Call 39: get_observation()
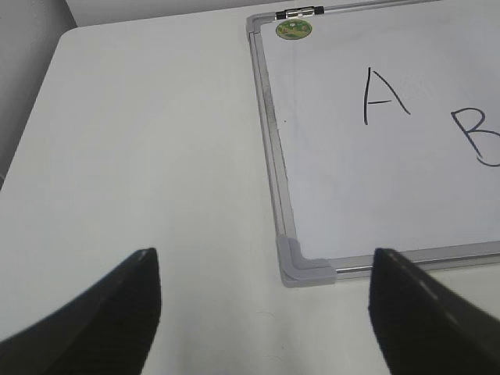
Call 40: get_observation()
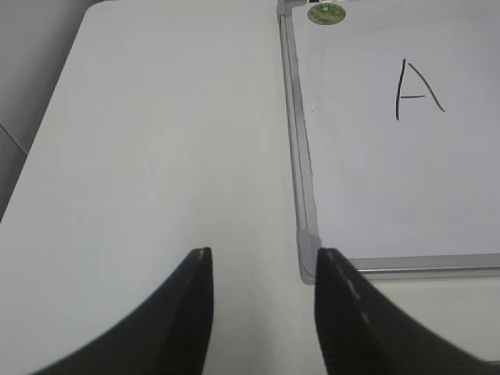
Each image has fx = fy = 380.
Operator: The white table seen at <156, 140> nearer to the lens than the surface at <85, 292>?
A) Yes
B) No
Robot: B) No
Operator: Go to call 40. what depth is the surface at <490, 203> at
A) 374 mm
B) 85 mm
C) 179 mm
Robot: A) 374 mm
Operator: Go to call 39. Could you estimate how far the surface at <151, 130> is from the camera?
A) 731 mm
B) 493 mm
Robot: B) 493 mm
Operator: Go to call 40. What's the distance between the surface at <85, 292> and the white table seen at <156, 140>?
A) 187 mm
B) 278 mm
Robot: A) 187 mm
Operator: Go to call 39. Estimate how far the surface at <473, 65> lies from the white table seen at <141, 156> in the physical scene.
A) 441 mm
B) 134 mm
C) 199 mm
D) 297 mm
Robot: A) 441 mm
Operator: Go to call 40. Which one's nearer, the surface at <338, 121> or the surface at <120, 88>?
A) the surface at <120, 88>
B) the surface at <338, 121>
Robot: B) the surface at <338, 121>
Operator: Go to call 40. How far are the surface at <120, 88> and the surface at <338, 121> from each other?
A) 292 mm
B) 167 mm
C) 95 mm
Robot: A) 292 mm
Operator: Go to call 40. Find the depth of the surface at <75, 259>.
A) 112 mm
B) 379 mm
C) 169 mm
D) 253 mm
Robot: B) 379 mm
